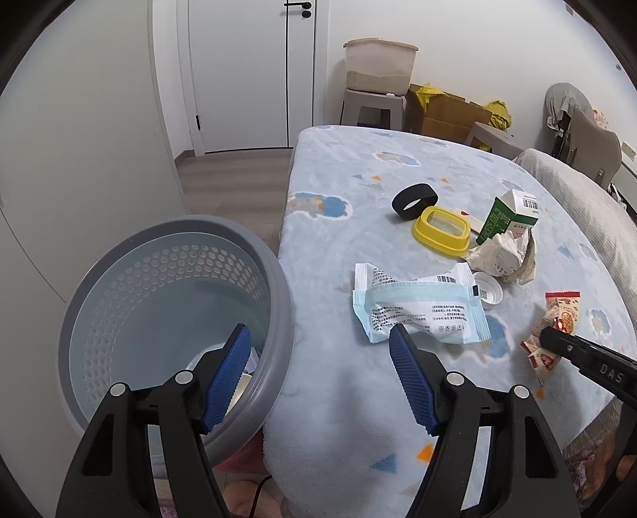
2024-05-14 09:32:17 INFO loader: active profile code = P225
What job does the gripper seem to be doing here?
It seems to be clearing items off the table and into the basket beside it.
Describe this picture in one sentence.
Two black gripper jaws with blue pads reach toward a cloth-covered table holding rings, wrappers and a white and blue packet, with a grey basket on the left and a white door behind.
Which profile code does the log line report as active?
P225
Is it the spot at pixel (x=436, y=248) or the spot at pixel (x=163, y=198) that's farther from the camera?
the spot at pixel (x=163, y=198)
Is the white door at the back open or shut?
It looks shut
